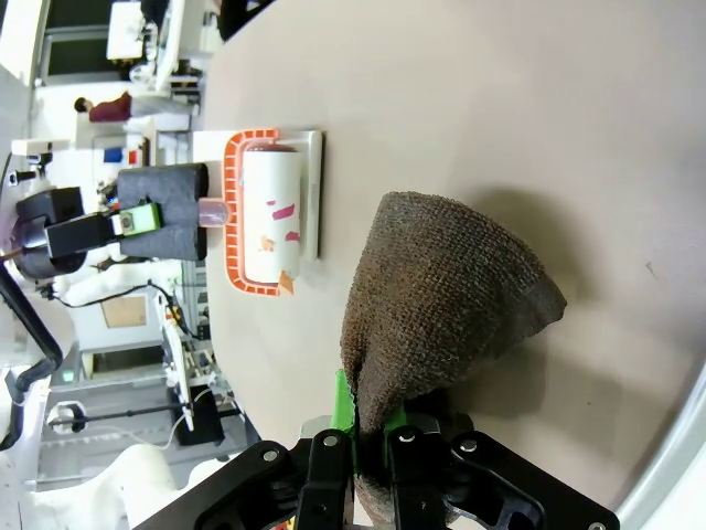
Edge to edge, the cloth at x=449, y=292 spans 2.5 inches.
